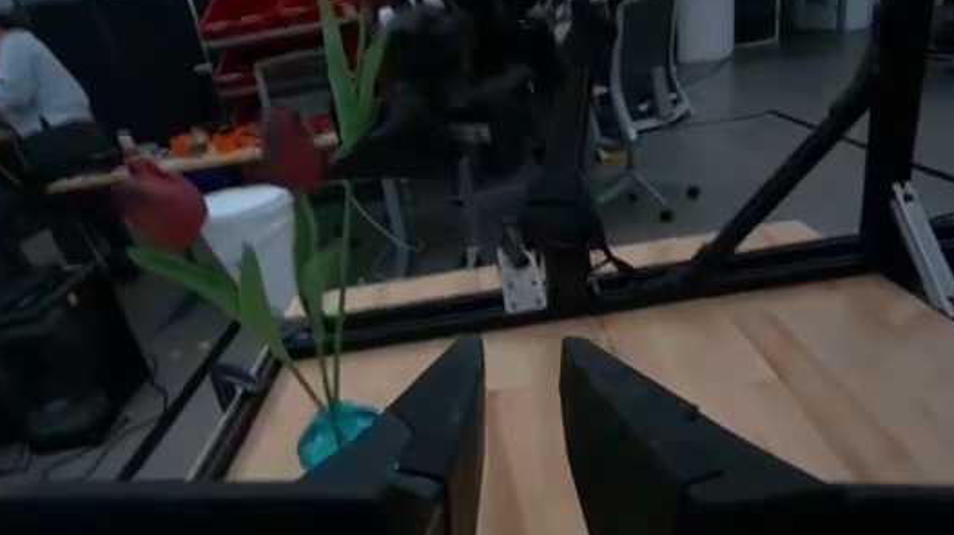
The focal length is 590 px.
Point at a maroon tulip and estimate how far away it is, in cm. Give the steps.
Pixel: (160, 204)
Edge pixels: (143, 233), (176, 175)
Size in pixels = sqrt((176 - 143)^2 + (233 - 175)^2) = 67 px
Physical size ≈ 3.2 cm
Depth = focal length * physical size / size in pixels = 590 * 3.2 / 67 = 28.2 cm
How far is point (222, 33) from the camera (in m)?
3.41
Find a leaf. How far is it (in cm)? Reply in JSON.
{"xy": [189, 274], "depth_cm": 30.6}
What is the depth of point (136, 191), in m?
0.28
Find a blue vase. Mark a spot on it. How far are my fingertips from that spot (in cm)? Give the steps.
Where the fingertips would meet: pixel (531, 367), depth ≈ 11.0 cm
Blue vase: pixel (325, 434), depth ≈ 44.4 cm
Forward = object depth - fingertip depth = 44.4 - 11.0 = 33.4 cm
Right of the fingertips ≈ -12.5 cm
Down from the fingertips ≈ 10.9 cm
Distance = sqrt(forward^2 + right^2 + down^2) = sqrt(33.4^2 + (-12.5)^2 + 10.9^2) = 37.3 cm
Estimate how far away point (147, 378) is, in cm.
239.3
